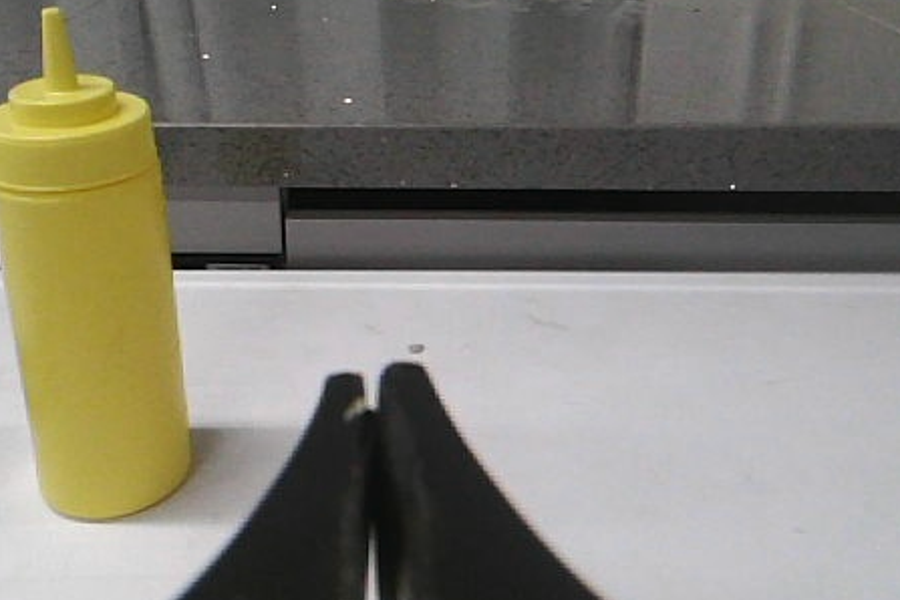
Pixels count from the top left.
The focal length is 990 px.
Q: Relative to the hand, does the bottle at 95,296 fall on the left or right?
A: left
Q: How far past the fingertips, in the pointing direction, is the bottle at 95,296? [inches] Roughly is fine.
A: 9
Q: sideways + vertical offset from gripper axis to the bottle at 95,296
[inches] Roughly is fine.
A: left by 4 and down by 4
